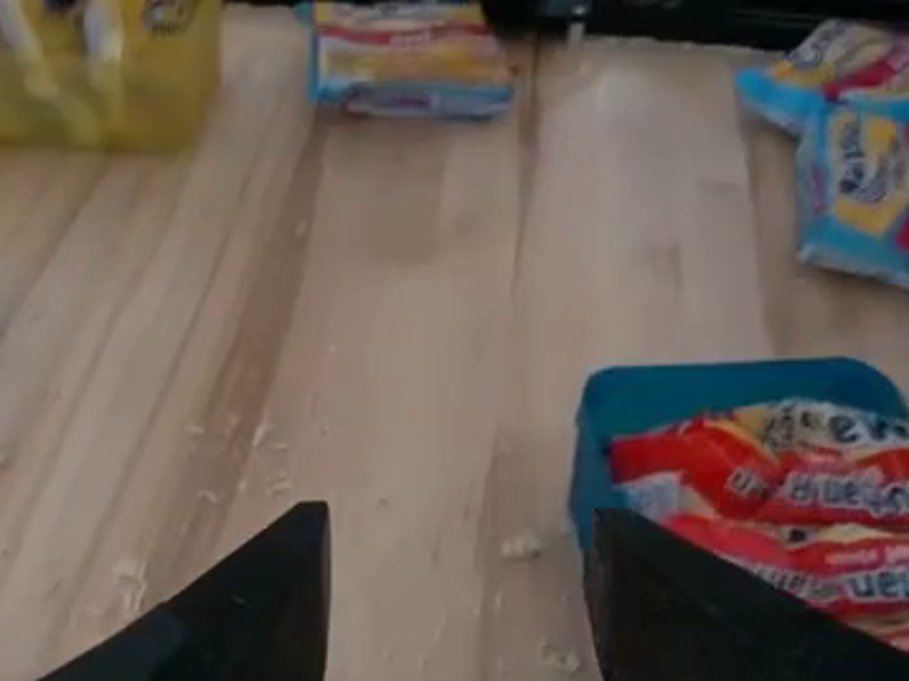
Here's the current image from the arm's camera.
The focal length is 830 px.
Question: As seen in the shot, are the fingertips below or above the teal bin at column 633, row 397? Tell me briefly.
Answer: The fingertips appear below the teal bin at column 633, row 397 in the shot.

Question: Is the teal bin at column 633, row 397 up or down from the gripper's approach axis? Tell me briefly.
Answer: Go down.

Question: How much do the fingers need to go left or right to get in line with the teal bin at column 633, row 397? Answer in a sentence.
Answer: Measured left/right from the fingertips, the teal bin at column 633, row 397 sits 8.3 centimetres right.

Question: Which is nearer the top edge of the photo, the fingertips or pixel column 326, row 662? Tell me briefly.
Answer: The fingertips are nearer the top of the photo than pixel column 326, row 662.

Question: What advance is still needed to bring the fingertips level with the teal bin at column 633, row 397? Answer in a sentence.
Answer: The approach depth from the fingertips to the teal bin at column 633, row 397 is about 20.8 centimetres.

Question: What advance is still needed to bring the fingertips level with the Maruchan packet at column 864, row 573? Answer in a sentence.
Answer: The axial distance from the jaws to the Maruchan packet at column 864, row 573 is 10.6 centimetres.

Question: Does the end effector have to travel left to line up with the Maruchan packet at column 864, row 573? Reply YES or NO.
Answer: NO

